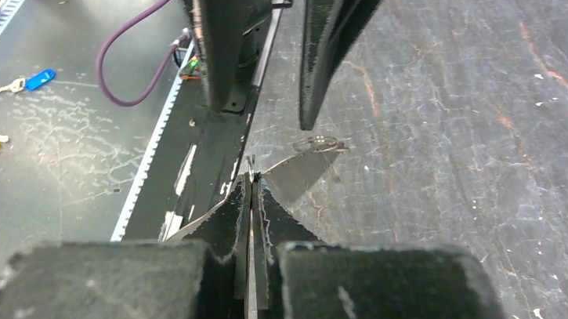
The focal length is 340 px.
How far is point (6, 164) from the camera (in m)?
0.47
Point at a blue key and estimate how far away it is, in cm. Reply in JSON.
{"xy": [44, 77], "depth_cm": 52.4}
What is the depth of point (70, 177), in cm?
45.3
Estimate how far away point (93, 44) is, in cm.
55.2
